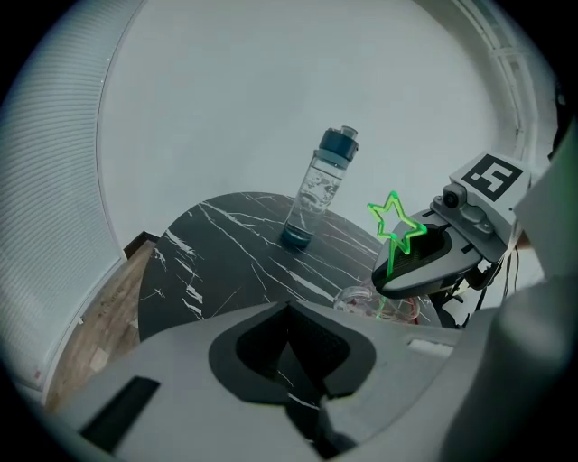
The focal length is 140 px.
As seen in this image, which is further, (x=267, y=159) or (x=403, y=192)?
(x=403, y=192)

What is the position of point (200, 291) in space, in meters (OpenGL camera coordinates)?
(-0.109, -0.074, -0.147)

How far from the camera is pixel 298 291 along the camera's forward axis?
0.203 meters

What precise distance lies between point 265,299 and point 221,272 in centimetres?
7.3

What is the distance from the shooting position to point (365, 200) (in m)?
0.761

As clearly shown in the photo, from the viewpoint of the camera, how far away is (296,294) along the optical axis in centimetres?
19.8

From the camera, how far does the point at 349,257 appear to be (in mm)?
355

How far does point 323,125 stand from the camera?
548 millimetres

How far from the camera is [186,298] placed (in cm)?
13.0

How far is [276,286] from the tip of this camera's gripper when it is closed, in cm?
9.7

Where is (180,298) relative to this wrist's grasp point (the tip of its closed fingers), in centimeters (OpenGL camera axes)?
(-13.5, -2.5, -1.7)

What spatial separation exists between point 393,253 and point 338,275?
173 millimetres

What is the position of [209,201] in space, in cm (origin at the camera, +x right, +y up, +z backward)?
(-21.0, 8.2, -33.5)

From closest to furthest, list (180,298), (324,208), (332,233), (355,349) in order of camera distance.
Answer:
(355,349)
(180,298)
(324,208)
(332,233)

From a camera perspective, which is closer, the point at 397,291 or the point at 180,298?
the point at 397,291

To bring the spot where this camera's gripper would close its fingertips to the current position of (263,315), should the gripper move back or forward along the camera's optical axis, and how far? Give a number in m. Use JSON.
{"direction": "back", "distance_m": 0.028}

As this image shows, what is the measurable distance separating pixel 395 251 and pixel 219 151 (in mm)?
735

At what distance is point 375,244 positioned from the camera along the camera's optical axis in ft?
1.763

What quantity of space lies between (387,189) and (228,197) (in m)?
0.894

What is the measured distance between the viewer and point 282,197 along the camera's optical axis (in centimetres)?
58.8

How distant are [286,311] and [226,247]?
0.170 meters

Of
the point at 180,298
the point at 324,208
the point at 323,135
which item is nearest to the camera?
the point at 180,298

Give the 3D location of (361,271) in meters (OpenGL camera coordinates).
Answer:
(0.192, -0.102, -0.321)

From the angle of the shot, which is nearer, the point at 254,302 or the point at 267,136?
the point at 254,302

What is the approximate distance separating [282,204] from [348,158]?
0.321 meters

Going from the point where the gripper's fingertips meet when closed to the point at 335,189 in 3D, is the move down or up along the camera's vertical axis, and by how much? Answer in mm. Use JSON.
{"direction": "up", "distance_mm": 139}

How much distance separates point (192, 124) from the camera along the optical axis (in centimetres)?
46.9
